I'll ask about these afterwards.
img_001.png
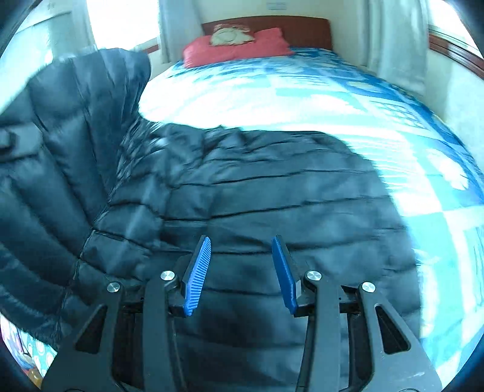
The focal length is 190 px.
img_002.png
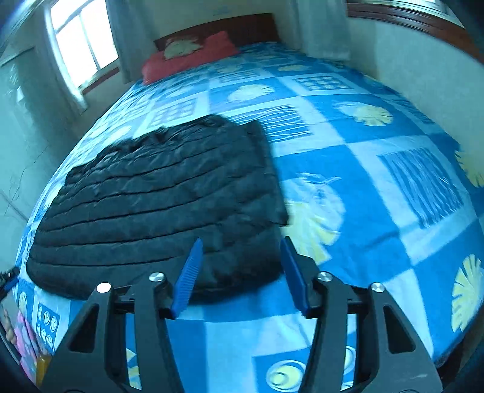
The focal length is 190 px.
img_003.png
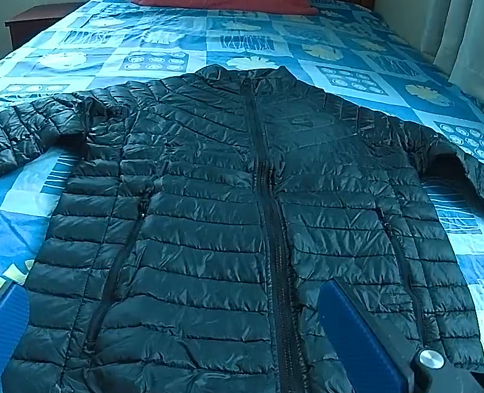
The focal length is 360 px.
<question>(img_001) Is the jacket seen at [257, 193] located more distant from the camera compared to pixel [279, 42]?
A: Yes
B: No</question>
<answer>B</answer>
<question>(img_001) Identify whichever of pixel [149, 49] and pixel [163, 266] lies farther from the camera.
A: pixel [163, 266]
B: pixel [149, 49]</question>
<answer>B</answer>
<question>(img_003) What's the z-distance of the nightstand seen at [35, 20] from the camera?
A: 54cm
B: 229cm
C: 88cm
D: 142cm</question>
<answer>D</answer>
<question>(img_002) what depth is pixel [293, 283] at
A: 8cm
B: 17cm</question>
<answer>A</answer>
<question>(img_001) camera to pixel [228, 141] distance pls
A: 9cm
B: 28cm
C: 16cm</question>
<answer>B</answer>
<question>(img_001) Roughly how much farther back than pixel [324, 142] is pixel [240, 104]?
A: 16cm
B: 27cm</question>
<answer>A</answer>
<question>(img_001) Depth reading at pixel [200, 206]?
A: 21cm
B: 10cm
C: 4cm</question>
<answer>A</answer>
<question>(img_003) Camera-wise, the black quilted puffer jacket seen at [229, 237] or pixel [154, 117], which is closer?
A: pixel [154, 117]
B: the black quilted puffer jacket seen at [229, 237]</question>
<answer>B</answer>
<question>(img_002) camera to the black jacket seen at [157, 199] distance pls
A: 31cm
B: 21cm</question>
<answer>B</answer>
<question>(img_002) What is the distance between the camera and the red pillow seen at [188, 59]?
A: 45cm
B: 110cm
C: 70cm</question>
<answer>B</answer>
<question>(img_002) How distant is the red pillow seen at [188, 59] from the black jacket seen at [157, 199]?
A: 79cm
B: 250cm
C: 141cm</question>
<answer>C</answer>
